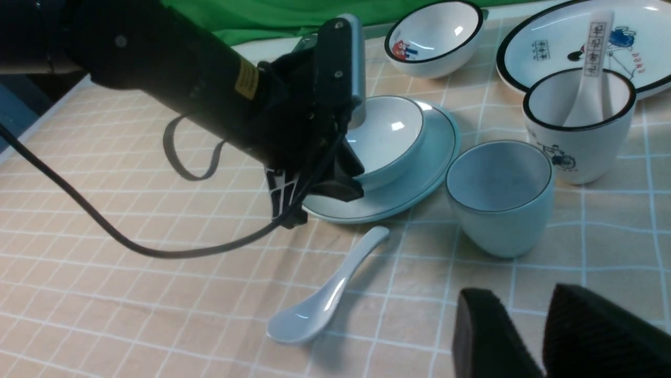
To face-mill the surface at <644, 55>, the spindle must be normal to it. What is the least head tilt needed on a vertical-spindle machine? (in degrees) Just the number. 4
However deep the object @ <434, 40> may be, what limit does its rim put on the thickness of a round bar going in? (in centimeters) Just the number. 10.0
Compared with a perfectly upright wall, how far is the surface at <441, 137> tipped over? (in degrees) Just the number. 82
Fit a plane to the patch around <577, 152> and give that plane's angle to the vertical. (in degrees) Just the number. 8
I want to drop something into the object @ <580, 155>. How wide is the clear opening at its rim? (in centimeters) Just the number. 7.0
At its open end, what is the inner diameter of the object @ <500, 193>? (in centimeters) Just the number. 6.6
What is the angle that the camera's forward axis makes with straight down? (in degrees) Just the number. 49
